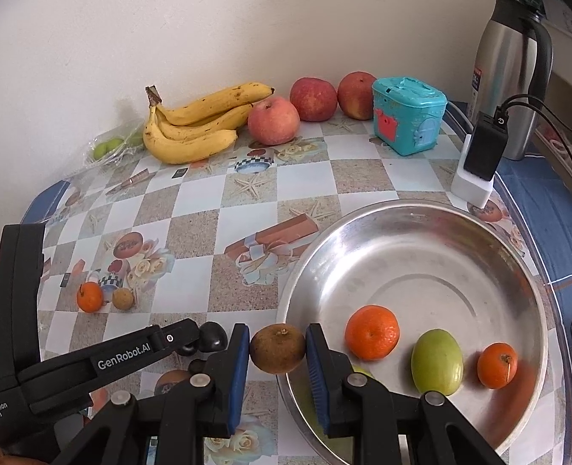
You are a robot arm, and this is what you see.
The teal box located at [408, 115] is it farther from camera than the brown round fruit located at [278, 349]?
Yes
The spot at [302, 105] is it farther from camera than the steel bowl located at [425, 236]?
Yes
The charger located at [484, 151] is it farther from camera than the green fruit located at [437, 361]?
Yes
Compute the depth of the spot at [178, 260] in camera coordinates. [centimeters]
~26.2 cm
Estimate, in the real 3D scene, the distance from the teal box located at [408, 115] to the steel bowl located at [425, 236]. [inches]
~5.7 in
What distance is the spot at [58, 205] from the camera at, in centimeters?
~42.6 cm
